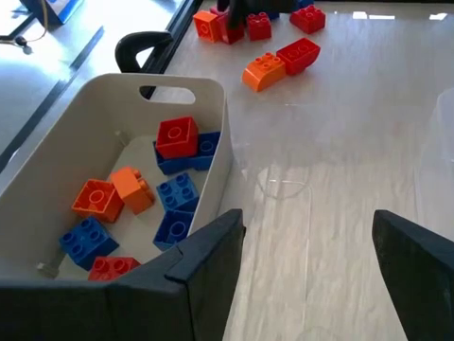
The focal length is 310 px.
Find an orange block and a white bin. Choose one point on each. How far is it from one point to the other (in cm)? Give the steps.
Orange block: at (131, 186), depth ≈ 27.0 cm
White bin: at (97, 140), depth ≈ 29.9 cm
Difference in the image plane ≈ 6.4 cm
Depth difference = 29.9 − 27.0 = 2.9 cm
Total distance = √(difference in the image plane² + depth difference²) = √(6.4² + 2.9²) = 7.0 cm
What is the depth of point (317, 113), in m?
0.354
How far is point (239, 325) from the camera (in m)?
0.234
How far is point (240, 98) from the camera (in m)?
0.375
